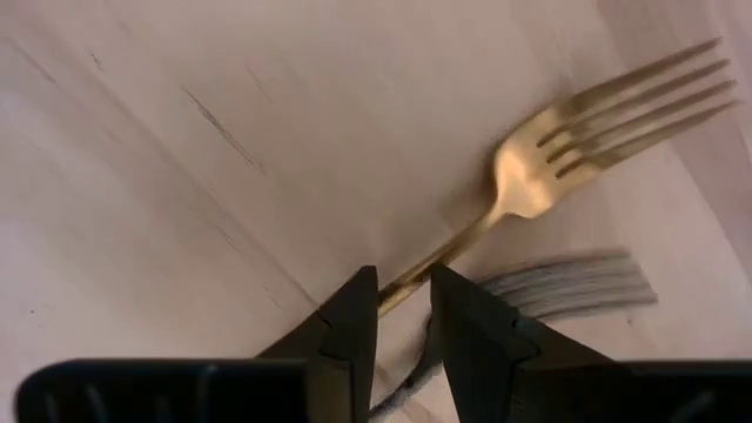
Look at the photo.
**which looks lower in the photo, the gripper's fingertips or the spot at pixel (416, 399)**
In the photo, the spot at pixel (416, 399) appears lower than the gripper's fingertips.

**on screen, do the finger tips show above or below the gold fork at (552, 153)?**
The finger tips appear below the gold fork at (552, 153) in the photo.

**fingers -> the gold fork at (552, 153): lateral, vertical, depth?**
The fingertips need to go 0.041 metres right, 0.034 metres up and 0.013 metres forward.

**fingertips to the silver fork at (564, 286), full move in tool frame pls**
0.053 metres right, 0.011 metres down and 0.013 metres forward from the fingertips.

